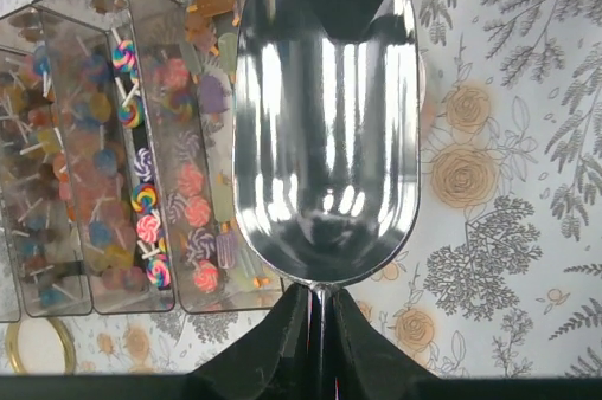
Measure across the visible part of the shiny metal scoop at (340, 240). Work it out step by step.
Real span ≈ 5.0 cm
Edge pixels: (247, 240), (404, 240)
Span in the image = 404 - 247 = 157 px
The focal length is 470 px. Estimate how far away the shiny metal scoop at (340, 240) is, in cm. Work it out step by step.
Distance = focal length · real span / span in the image = 470 · 5.0 / 157 = 15.0 cm
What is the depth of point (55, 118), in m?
0.395
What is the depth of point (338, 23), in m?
0.144
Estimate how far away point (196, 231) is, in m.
0.366
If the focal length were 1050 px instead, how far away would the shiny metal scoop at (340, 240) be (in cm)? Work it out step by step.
Distance = focal length · real span / span in the image = 1050 · 5.0 / 157 = 33.4 cm
